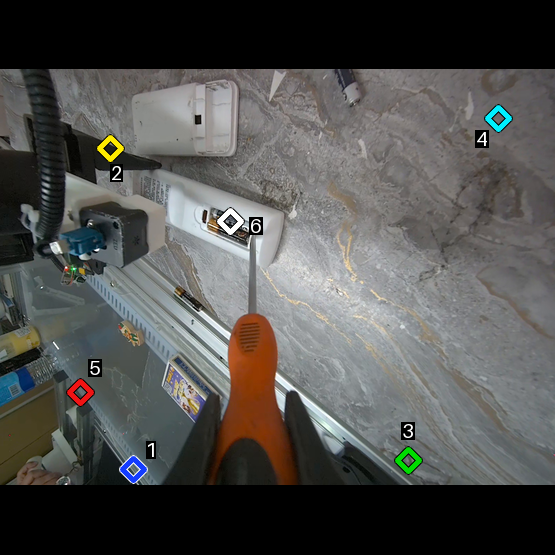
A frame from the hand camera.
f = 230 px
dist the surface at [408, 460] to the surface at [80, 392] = 29.3 inches
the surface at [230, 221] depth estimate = 8.2 inches
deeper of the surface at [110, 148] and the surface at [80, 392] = The surface at [80, 392]
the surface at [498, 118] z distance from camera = 5.6 inches
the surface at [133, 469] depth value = 20.9 inches
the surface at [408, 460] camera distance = 8.7 inches
